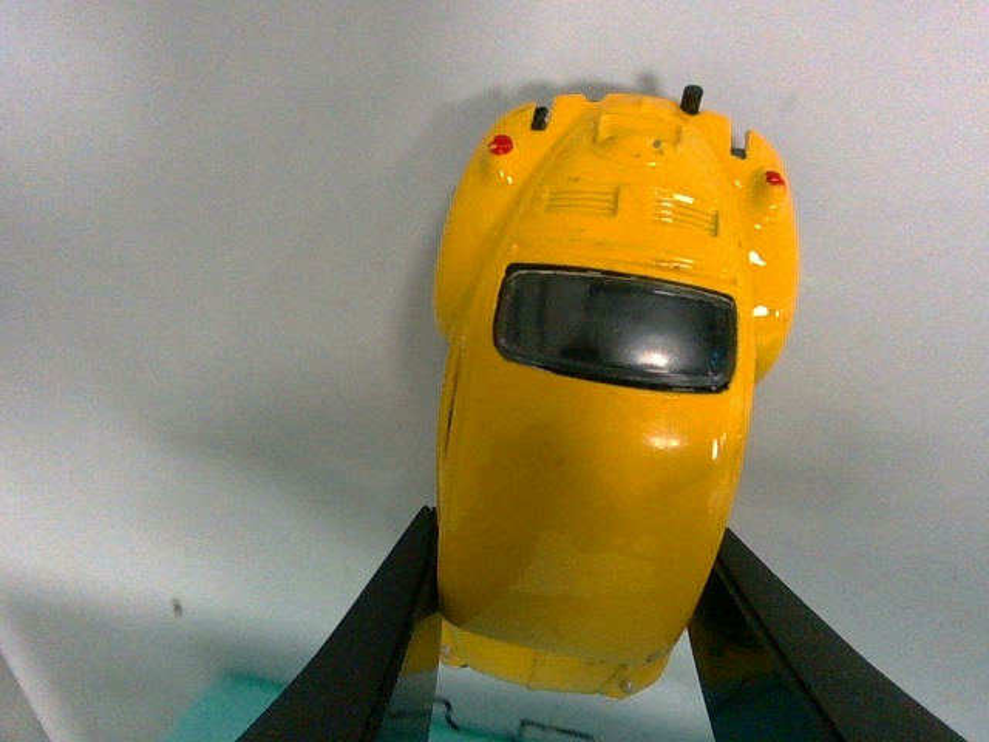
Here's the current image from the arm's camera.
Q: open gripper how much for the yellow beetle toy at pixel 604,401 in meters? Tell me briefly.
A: I'd say 0.036 metres.
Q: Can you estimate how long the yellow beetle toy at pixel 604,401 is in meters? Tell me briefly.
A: close to 0.083 metres
